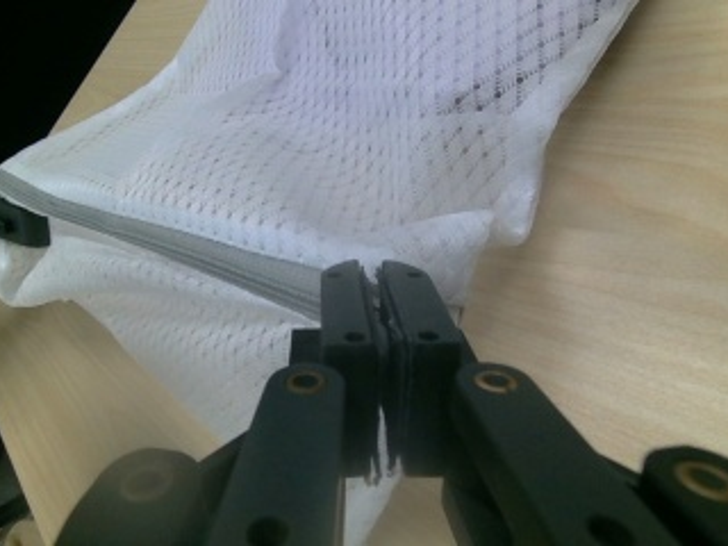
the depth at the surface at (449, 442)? 7.6 cm.
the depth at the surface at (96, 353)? 29.8 cm.
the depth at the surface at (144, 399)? 25.9 cm.
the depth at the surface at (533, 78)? 17.8 cm.
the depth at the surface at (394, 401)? 7.9 cm.
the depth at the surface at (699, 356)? 14.2 cm.
